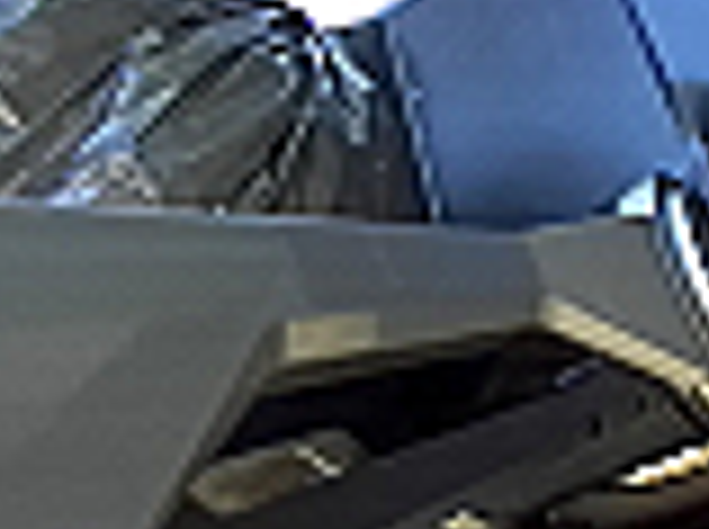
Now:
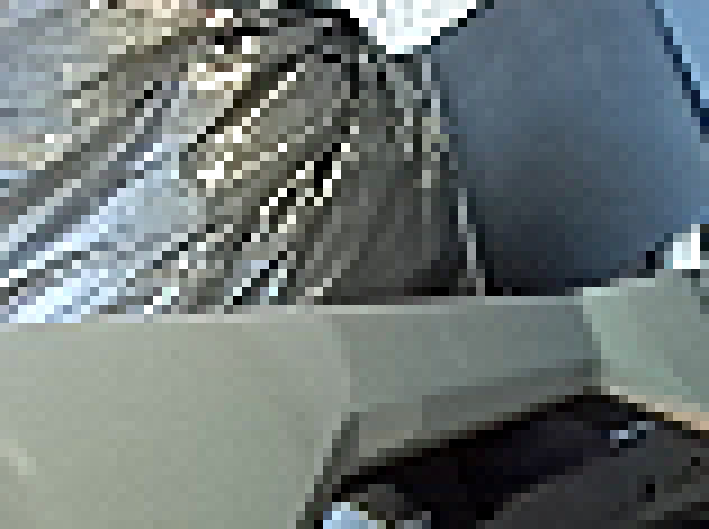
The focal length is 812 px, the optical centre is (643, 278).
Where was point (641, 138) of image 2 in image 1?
[601, 99]
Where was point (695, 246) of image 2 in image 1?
[650, 197]
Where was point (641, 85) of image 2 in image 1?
[601, 46]
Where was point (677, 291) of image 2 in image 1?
[628, 237]
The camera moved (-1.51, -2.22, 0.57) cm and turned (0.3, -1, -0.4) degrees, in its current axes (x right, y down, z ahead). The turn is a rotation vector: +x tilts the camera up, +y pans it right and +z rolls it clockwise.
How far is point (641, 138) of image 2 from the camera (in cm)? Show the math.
Match in image 1: (601, 99)
Lens distortion: small
Without the rotation = (601, 99) rotated by (-0.3, 1, 0.4) degrees = (616, 103)
Parallax in y = 103 - 138 = -35 px
Pixels from centre = 103 - 278 = -175 px
Depth = (focal length * move down - pixels from centre * move ahead) / parallax = (812 * (-2.22) - (-175) * 0.57) / (-35) = (-1802.64 - (-99.75)) / (-35) = -1702.89 / (-35) = 48.7 cm
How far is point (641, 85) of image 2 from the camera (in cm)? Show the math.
Match in image 1: (601, 46)
Lens distortion: small
Without the rotation = (601, 46) rotated by (-0.3, 1, 0.4) degrees = (617, 51)
Parallax in y = 51 - 85 = -34 px
Pixels from centre = 51 - 278 = -227 px
Depth = (focal length * move down - pixels from centre * move ahead) / parallax = (812 * (-2.22) - (-227) * 0.57) / (-34) = (-1802.64 - (-129.39)) / (-34) = -1673.25 / (-34) = 49.2 cm
